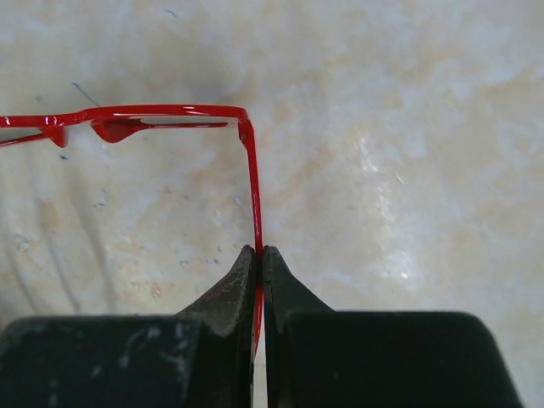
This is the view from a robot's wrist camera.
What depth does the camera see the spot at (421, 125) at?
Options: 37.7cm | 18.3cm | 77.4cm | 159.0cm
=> 18.3cm
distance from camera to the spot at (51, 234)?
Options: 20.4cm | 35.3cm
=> 20.4cm
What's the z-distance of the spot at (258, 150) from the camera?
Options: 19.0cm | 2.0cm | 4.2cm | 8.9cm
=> 19.0cm
